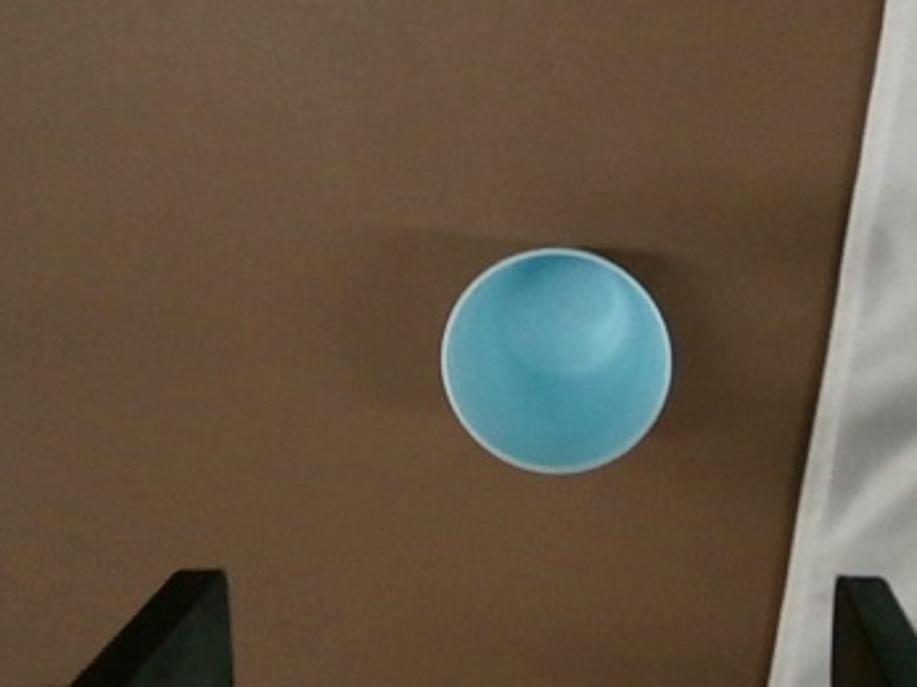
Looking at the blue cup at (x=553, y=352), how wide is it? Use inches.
3.4
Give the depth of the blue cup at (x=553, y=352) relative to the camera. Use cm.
42.3
